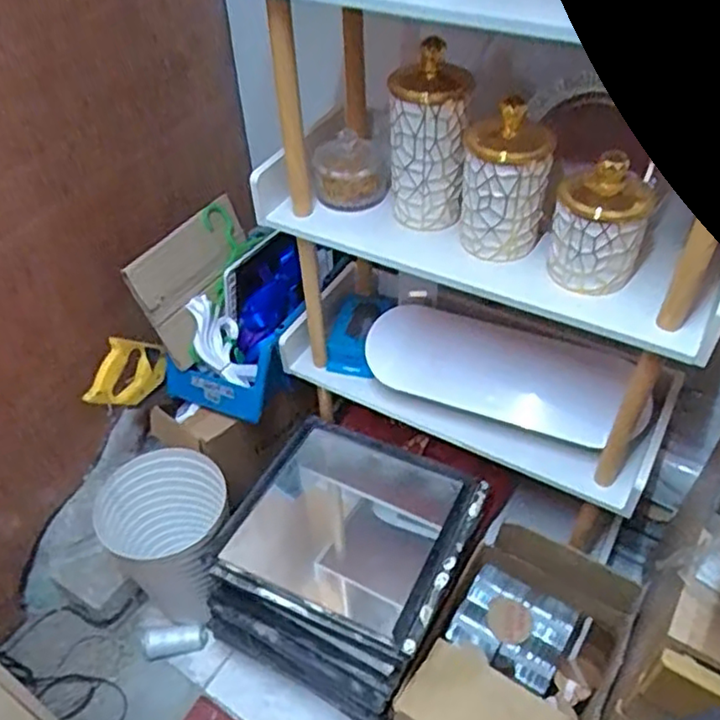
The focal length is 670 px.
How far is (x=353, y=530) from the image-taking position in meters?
1.611

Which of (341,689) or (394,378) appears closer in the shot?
(341,689)

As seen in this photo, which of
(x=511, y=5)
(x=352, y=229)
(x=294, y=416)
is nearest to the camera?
(x=511, y=5)

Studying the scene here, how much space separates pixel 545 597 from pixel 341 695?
0.386 meters

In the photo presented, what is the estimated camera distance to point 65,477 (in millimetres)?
1339

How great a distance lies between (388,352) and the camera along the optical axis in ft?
3.821

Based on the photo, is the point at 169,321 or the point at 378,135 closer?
the point at 378,135

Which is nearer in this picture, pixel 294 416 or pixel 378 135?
pixel 378 135

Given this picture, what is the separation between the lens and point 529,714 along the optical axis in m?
1.059

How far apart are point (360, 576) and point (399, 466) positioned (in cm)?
53.9

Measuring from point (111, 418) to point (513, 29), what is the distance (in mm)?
1051

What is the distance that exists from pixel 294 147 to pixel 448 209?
233mm

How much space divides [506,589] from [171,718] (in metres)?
0.639

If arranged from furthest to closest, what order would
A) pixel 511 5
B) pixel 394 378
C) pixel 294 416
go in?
pixel 294 416 > pixel 394 378 > pixel 511 5

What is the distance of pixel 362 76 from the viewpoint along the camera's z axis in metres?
1.045

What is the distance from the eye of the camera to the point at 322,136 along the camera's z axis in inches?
44.66

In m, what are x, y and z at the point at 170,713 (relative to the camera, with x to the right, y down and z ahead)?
(-0.339, 0.634, 1.209)

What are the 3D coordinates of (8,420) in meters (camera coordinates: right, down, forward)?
(-0.614, 0.106, 1.178)

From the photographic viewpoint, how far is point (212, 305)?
1291mm

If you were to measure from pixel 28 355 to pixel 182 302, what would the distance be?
10.99 inches

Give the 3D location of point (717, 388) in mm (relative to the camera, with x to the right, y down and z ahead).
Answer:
(622, 50, 1172)

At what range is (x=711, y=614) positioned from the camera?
2.391 ft

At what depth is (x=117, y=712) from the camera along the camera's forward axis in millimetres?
1221
